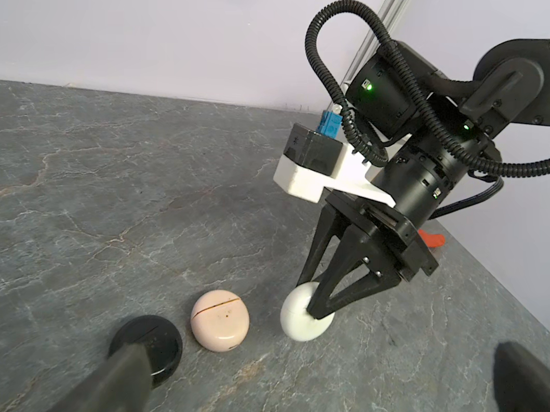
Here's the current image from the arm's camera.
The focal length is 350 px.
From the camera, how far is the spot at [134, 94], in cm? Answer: 53.3cm.
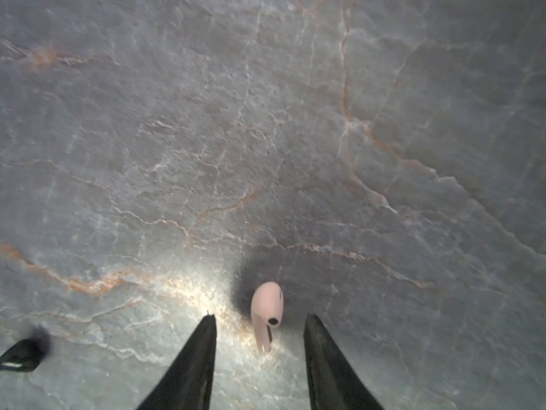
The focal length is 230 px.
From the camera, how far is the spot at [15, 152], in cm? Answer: 11.4cm.
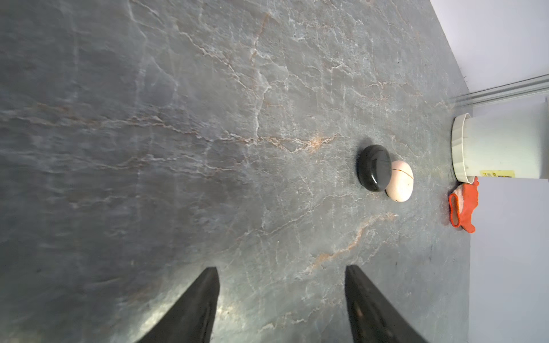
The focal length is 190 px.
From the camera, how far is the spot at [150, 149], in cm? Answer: 10.1cm.
